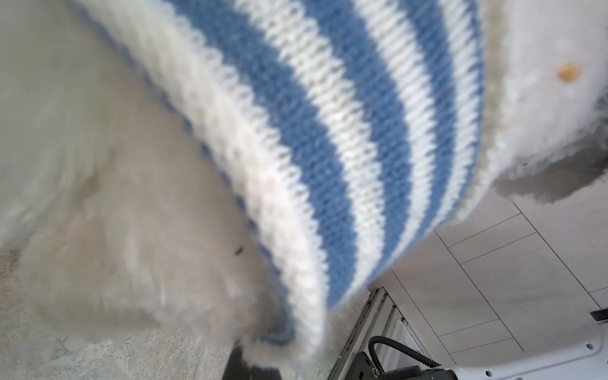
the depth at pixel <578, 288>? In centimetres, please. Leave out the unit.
58.8
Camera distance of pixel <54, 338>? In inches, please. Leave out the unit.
8.5
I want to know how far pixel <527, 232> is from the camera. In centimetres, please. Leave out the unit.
59.8
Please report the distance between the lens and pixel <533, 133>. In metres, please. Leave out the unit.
0.095
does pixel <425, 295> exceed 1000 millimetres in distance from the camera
Nope
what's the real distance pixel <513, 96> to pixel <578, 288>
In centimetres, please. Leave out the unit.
68.1
